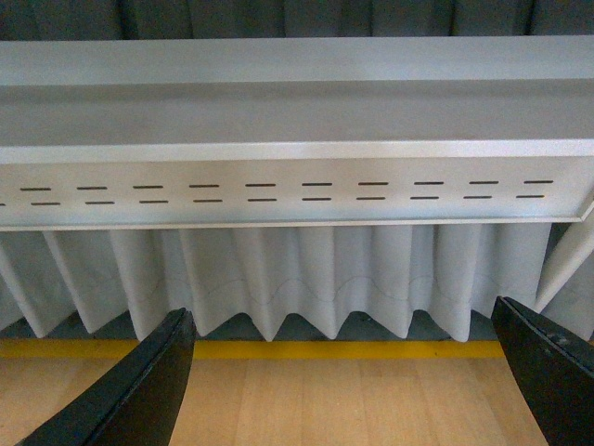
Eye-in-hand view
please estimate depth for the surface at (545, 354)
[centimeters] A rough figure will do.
Roughly 8 centimeters from the viewpoint.
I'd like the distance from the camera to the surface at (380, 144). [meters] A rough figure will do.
I'd estimate 0.47 meters.
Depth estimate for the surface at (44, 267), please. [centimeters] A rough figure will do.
Somewhere near 71 centimeters.
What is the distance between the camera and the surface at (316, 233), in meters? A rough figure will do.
Roughly 0.66 meters from the viewpoint.
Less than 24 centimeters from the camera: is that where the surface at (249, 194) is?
no
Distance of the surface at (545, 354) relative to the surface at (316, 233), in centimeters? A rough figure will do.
58 centimeters
